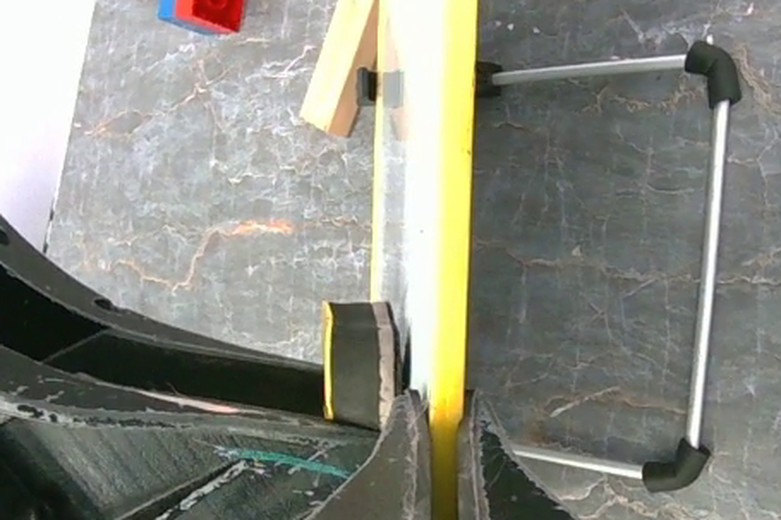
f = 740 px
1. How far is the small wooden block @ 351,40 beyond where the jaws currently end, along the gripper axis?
The small wooden block @ 351,40 is 25.2 centimeters ahead.
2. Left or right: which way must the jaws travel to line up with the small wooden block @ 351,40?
I'm going with left.
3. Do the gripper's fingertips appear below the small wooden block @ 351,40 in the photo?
Yes.
